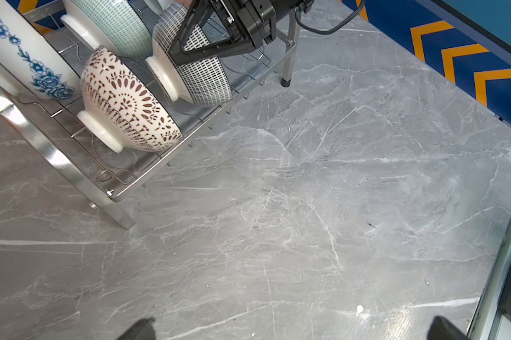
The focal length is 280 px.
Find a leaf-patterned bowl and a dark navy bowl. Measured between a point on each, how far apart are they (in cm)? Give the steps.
Leaf-patterned bowl: at (127, 102), depth ≈ 25.7 cm
Dark navy bowl: at (201, 81), depth ≈ 29.7 cm
Difference in the image plane ≈ 6.2 cm
Depth difference = 29.7 - 25.7 = 4.0 cm
Distance = √(difference in the image plane² + depth difference²) = √(6.2² + 4.0²) = 7.4 cm
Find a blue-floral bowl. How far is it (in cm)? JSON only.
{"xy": [14, 45], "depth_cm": 25.1}
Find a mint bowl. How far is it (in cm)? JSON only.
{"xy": [100, 8], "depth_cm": 30.3}
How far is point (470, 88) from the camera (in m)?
0.631
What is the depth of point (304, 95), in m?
0.477
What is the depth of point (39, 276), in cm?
28.8
